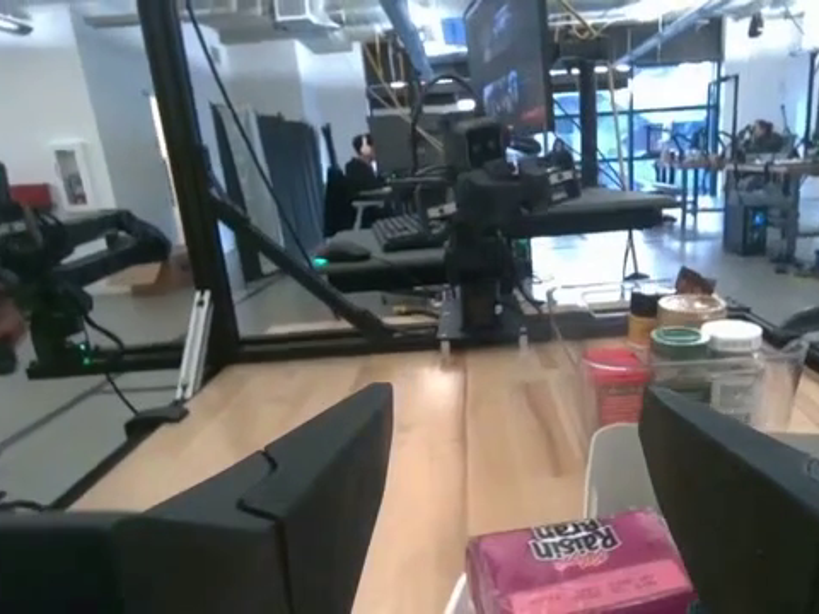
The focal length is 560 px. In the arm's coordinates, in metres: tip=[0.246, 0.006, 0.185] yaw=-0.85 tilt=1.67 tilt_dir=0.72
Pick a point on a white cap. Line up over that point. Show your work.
White cap: pixel (736, 335)
Where the gripper would land: below the image
Gap right in the image: about 0.179 m
Gap up in the image: about 0.296 m
Image right, in the arm's axes = (cos(yaw), sin(yaw)) = (cos(-0.85), sin(-0.85)) = (0.660, -0.751)
Image up, in the arm's axes = (-sin(yaw), cos(yaw)) = (0.751, 0.660)
Move = gap right * image right + gap up * image up = 0.179 * (0.660, -0.751) + 0.296 * (0.751, 0.660) = (0.340, 0.061) m
Target = tip + move = (0.246, 0.006) + (0.340, 0.061) = (0.586, 0.067) m
Distance to move = sqrt(0.340^2 + 0.061^2) = 0.345 m
Already lined up (within 0.02 m)? 0.345 >= 0.02, so no
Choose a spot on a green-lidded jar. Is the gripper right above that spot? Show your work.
Green-lidded jar: pixel (678, 341)
Where the gripper would land: below the image
Gap right in the image: about 0.134 m
Gap up in the image: about 0.294 m
Image right, in the arm's axes = (cos(yaw), sin(yaw)) = (cos(-0.85), sin(-0.85)) = (0.660, -0.751)
Image up, in the arm's axes = (-sin(yaw), cos(yaw)) = (0.751, 0.660)
Move = gap right * image right + gap up * image up = 0.134 * (0.660, -0.751) + 0.294 * (0.751, 0.660) = (0.309, 0.093) m
Target = tip + move = (0.246, 0.006) + (0.309, 0.093) = (0.555, 0.099) m
Distance to move = sqrt(0.309^2 + 0.093^2) = 0.323 m
Lined up (within 0.02 m)? 0.323 >= 0.02, so no
